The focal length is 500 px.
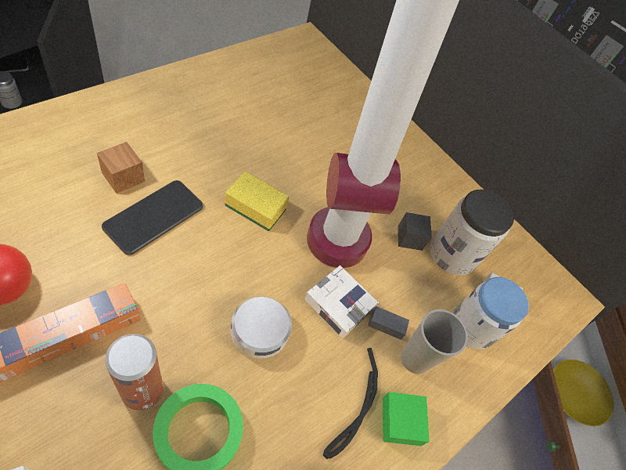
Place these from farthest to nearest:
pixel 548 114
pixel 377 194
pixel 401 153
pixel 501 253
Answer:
pixel 401 153 > pixel 501 253 > pixel 548 114 > pixel 377 194

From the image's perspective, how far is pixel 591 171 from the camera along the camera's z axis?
2.560 ft

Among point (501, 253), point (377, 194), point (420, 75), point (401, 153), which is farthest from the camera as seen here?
point (401, 153)

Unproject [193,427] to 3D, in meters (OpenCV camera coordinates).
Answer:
(-0.153, 0.247, 0.636)

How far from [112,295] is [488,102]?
2.270 feet

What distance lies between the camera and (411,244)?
844 mm

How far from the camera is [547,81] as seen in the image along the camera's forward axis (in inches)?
30.45

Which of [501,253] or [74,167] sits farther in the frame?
[501,253]

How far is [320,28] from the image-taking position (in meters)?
1.141

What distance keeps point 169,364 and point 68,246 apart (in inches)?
9.50

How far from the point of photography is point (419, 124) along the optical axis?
40.47 inches

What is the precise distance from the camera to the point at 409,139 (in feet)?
3.297

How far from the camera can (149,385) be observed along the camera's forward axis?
56.9cm

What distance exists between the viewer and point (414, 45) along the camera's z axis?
0.517 meters

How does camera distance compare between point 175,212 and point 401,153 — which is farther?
point 401,153

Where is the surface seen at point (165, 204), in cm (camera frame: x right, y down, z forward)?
(-23.9, -5.0, 80.1)

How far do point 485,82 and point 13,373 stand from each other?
0.840 meters

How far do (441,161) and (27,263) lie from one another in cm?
74.0

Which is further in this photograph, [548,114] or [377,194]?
[548,114]

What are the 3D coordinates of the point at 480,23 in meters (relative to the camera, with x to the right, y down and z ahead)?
(0.277, -0.350, 0.821)

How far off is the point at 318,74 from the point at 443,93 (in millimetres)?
275

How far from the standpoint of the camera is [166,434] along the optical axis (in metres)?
0.603

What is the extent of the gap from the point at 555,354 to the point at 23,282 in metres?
0.794
